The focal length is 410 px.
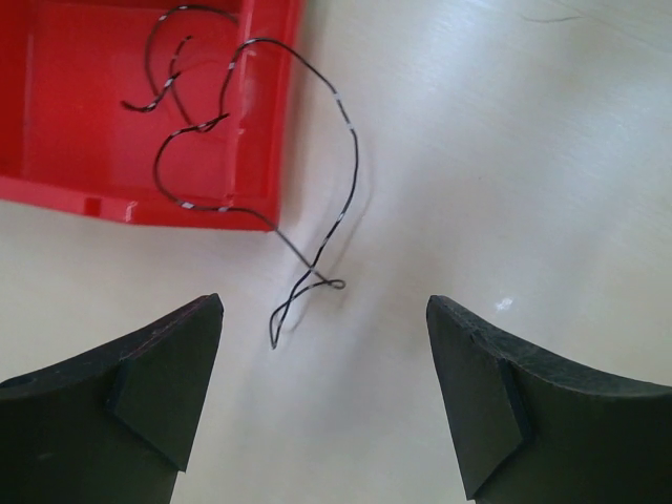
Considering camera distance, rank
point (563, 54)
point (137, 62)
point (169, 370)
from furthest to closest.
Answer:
point (137, 62) → point (563, 54) → point (169, 370)

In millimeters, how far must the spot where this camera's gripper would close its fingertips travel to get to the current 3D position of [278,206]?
66

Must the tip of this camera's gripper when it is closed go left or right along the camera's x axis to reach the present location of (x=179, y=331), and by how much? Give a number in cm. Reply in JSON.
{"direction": "left", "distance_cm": 3.8}

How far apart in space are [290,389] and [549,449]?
182mm

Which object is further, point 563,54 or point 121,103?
point 121,103

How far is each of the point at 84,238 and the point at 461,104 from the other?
0.226m

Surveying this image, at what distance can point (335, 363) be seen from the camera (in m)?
0.225

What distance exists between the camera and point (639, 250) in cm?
19.3

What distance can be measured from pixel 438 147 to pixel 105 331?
0.724 feet

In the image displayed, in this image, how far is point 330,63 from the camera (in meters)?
0.209

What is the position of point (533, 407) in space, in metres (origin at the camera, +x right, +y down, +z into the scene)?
(0.034, 0.026, 0.071)

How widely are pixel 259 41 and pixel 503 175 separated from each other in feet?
0.419

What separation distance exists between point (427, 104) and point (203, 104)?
120 millimetres

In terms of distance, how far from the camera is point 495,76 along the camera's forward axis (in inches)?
7.72

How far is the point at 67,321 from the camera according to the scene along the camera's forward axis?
0.252 m

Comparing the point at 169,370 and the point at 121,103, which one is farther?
the point at 121,103

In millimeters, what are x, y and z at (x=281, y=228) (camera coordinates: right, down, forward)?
(-31, -16, 222)

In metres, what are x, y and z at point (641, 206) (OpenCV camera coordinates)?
(0.142, -0.024, 0.191)

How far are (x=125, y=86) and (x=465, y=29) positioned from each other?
0.185 m

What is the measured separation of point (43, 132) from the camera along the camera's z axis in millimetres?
239

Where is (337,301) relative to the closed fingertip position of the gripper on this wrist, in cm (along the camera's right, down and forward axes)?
(0.5, 0.7, 7.2)

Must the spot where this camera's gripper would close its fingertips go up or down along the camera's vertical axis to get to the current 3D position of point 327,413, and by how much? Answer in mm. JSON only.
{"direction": "down", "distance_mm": 71}

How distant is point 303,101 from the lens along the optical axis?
21.3 cm

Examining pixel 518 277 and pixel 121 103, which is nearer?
pixel 518 277

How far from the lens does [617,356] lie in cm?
20.0

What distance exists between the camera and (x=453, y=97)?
20.0cm

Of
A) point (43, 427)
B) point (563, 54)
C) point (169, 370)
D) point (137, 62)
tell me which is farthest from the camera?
point (137, 62)
